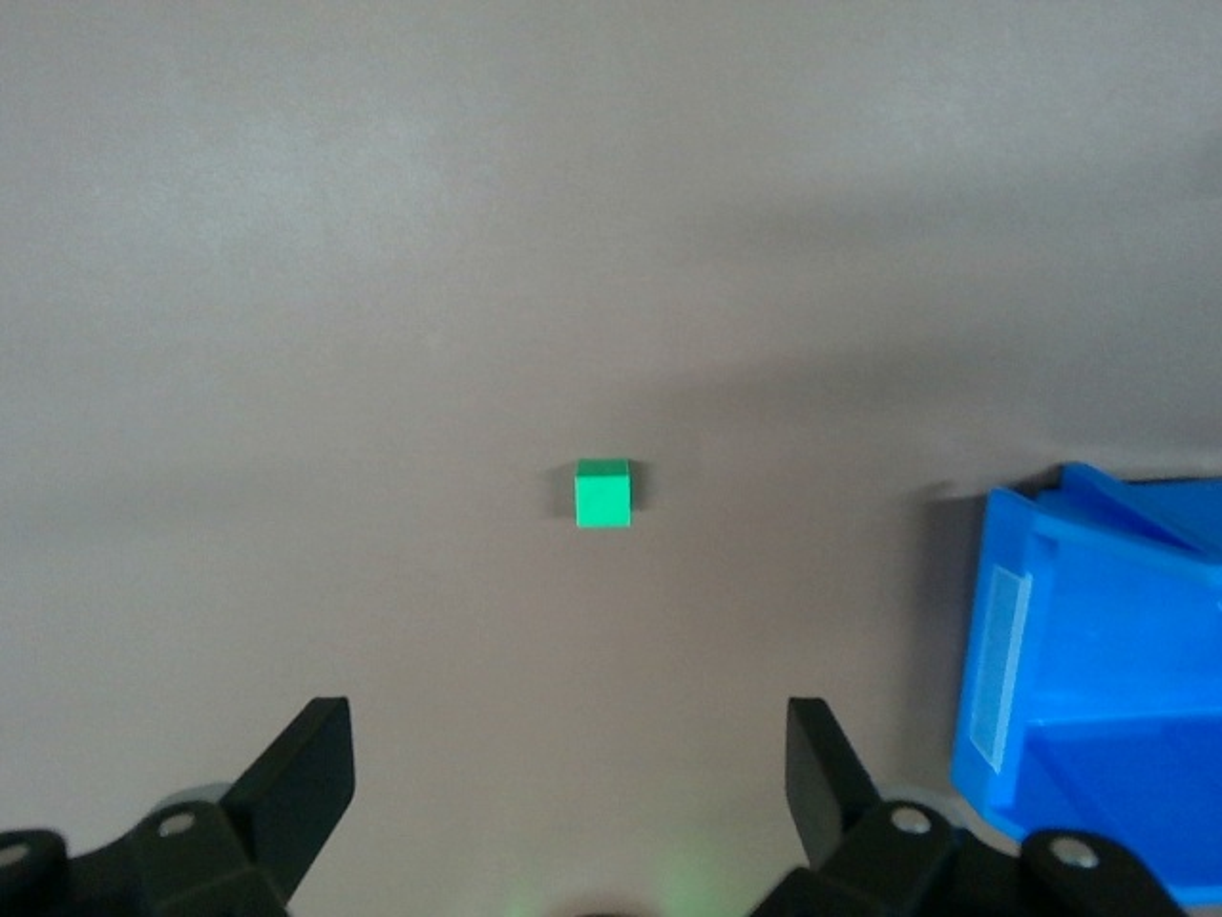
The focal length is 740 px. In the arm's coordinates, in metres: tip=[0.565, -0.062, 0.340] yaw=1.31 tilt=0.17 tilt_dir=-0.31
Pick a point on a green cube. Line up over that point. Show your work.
Green cube: at (604, 478)
Going straight down, the gripper lands at: (604, 429)
Gap right in the picture ≈ -0.001 m
Gap up in the picture ≈ -0.028 m
Picture right, in the arm's axes = (cos(yaw), sin(yaw)) = (cos(1.31), sin(1.31)) = (0.258, 0.966)
Picture up, in the arm's axes = (-sin(yaw), cos(yaw)) = (-0.966, 0.258)
Move = gap right × picture right + gap up × picture up = -0.001 × (0.258, 0.966) + (-0.028) × (-0.966, 0.258) = (0.027, -0.008) m
New position = tip + move = (0.565, -0.062) + (0.027, -0.008) = (0.592, -0.070) m
Distance to move = √(0.027² + (-0.008)²) = 0.028 m
Lined up already (within 0.02 m)? 0.028 ≥ 0.02, so no
